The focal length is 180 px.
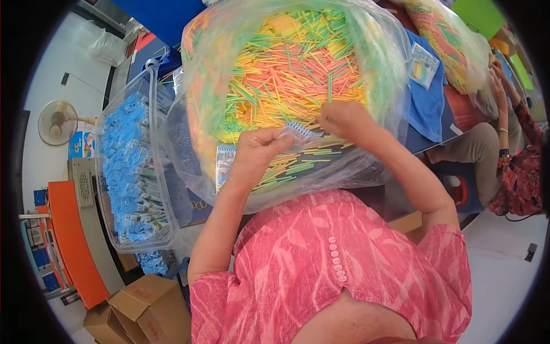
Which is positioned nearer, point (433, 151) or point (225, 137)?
point (225, 137)

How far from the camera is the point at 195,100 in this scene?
1.072ft

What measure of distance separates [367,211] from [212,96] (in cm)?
39.0

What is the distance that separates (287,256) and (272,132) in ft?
0.603

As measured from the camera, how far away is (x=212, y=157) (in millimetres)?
366

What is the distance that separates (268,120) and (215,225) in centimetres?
24.4

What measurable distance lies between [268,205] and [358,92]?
319mm

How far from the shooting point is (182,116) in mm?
312

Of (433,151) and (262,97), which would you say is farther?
(433,151)

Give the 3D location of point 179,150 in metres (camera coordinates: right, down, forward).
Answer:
(-0.228, -0.050, 0.326)

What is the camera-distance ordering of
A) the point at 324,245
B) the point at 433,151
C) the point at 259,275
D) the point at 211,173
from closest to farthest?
1. the point at 259,275
2. the point at 324,245
3. the point at 211,173
4. the point at 433,151

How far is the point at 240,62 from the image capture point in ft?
1.046

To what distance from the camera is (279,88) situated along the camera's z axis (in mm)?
359

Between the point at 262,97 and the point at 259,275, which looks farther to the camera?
the point at 262,97

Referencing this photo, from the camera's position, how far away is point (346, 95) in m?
0.355

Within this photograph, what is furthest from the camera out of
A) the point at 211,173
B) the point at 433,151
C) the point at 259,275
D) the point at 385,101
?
the point at 433,151

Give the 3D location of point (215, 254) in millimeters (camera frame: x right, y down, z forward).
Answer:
(-123, 141, 269)

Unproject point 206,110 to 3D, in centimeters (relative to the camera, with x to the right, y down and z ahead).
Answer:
(-16.8, -13.4, 32.9)

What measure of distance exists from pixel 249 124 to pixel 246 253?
10.70 inches

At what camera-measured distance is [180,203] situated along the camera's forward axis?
40.3 centimetres

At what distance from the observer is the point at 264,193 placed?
35.8 cm

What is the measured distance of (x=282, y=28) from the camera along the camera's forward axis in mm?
313

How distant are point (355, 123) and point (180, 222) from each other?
469 millimetres
